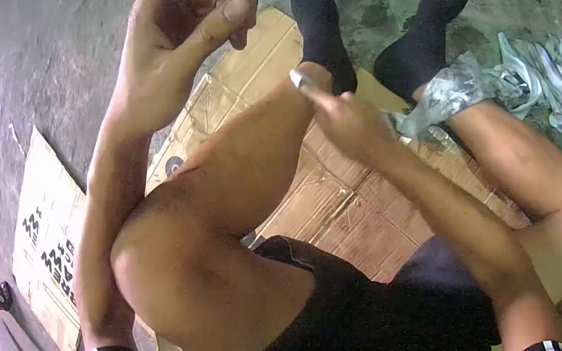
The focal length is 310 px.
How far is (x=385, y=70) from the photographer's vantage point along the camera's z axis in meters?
0.551

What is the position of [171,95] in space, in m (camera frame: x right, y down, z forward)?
(-0.072, -0.053, 0.190)

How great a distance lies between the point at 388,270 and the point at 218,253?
15.73 inches

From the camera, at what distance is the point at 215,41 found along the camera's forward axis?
0.171 m

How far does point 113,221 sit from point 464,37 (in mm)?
659

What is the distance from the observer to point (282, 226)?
61.4 centimetres

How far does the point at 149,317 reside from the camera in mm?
241

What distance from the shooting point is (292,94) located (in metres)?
0.418

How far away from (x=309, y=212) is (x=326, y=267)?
0.194 m

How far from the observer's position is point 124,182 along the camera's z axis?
234 mm

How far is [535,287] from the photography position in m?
0.247

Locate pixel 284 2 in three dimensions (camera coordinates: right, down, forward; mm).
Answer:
(6, -370, 590)

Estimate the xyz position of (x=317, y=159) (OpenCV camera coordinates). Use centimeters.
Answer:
(7.0, -3.1, 59.7)

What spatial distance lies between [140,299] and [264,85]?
47.0 cm

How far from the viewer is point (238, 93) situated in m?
0.617

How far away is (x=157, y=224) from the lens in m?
0.248
